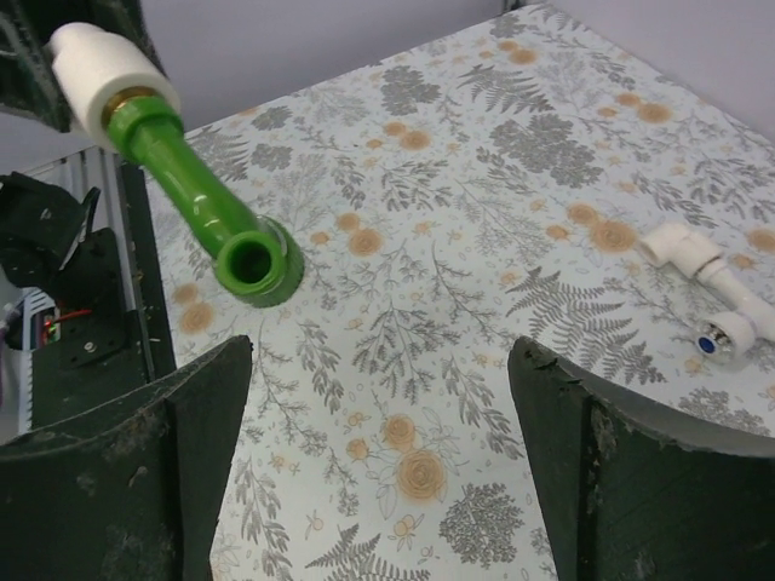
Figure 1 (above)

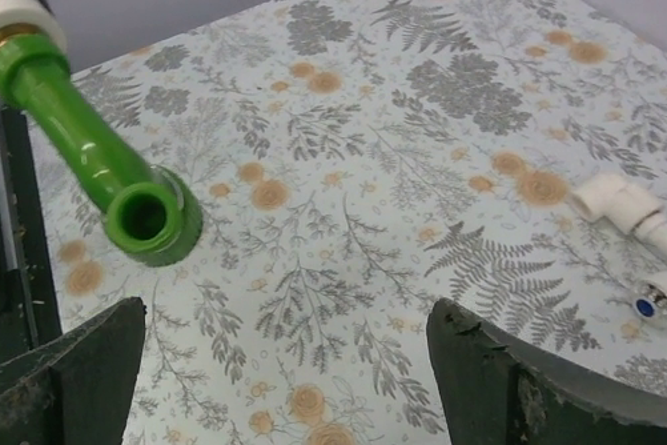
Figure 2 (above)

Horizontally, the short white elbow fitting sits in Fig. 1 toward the right.
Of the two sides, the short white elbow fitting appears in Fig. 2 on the right.
